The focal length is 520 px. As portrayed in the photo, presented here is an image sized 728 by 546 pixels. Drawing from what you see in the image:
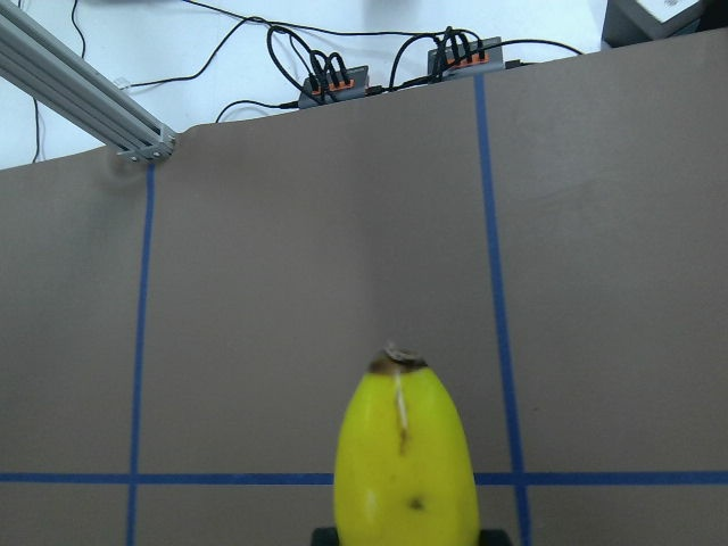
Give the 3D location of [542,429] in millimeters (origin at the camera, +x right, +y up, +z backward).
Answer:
(151, -135, -447)

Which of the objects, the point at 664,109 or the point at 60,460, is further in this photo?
the point at 60,460

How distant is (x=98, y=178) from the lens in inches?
26.49

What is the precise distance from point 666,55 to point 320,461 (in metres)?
0.505

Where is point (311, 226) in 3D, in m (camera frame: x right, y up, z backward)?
(-0.057, 0.047, -0.562)

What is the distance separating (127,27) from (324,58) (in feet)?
1.412

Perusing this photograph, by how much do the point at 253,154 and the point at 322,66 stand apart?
0.627 ft

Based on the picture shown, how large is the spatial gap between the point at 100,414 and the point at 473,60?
590mm

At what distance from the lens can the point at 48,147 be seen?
34.30 inches

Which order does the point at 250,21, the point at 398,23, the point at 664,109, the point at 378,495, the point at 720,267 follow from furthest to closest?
the point at 250,21 > the point at 398,23 > the point at 664,109 > the point at 720,267 > the point at 378,495

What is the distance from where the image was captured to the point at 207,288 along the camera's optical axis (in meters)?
0.583

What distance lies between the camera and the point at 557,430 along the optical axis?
0.443m

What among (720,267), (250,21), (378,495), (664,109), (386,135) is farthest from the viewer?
(250,21)

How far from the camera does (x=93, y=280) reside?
2.079ft

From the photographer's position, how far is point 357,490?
0.433 feet

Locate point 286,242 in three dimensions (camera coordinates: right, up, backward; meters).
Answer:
(-0.085, 0.030, -0.567)

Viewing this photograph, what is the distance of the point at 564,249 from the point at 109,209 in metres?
0.533

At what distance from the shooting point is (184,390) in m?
0.559

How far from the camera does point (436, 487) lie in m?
0.131

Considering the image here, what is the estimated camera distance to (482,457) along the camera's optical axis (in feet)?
1.495

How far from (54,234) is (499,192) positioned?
1.820ft

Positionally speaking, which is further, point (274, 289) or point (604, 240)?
point (274, 289)

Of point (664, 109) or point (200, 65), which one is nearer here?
point (664, 109)
